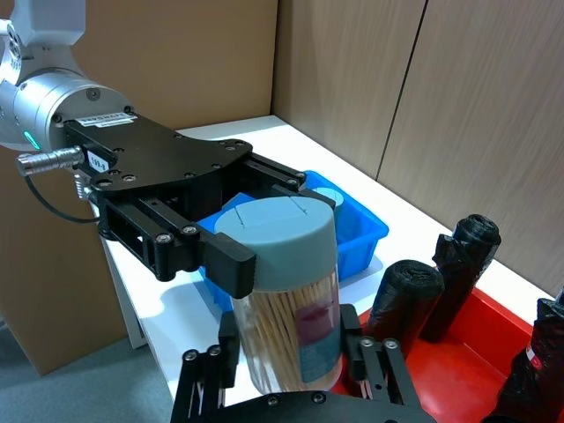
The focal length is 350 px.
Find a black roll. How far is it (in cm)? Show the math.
Pixel: (411, 286)
Edge pixels: (378, 289), (427, 317)
Apparent size = sqrt((427 - 378)^2 + (317 - 289)^2) = 56 px
Physical size: about 4.2 cm
Distance = focal length * physical size / apparent size = 350 * 4.2 / 56 = 26.2 cm
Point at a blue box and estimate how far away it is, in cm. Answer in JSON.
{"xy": [351, 226], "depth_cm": 50.9}
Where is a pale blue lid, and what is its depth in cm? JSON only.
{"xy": [288, 231], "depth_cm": 12.1}
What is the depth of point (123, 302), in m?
0.95
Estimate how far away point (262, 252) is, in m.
0.12
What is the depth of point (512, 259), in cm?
52.2
